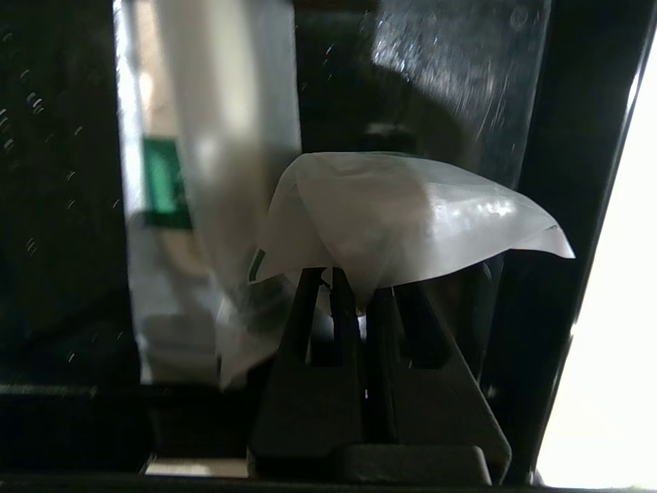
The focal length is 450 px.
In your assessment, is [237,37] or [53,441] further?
[53,441]

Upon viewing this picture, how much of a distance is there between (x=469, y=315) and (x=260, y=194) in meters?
0.08

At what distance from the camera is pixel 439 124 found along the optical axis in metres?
0.13

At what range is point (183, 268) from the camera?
142 millimetres

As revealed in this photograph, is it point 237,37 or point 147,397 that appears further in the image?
point 147,397

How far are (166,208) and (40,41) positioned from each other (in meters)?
0.06

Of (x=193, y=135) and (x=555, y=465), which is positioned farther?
(x=555, y=465)

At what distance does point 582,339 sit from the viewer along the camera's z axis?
17.5 centimetres

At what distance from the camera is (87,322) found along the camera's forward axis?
0.15 m

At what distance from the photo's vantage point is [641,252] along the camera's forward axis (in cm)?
16.1

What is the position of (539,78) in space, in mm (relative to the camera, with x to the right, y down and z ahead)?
(59, -47, 125)

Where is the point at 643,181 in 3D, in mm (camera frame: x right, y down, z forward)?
(107, -22, 152)

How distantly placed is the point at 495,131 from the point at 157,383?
14.2 cm

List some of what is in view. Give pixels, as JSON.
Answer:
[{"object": "small white plastic packet", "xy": [400, 219]}]

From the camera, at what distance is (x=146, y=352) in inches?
6.12

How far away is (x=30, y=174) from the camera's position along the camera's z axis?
13.4 centimetres

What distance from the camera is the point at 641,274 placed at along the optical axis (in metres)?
0.17

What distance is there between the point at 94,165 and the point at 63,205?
18mm
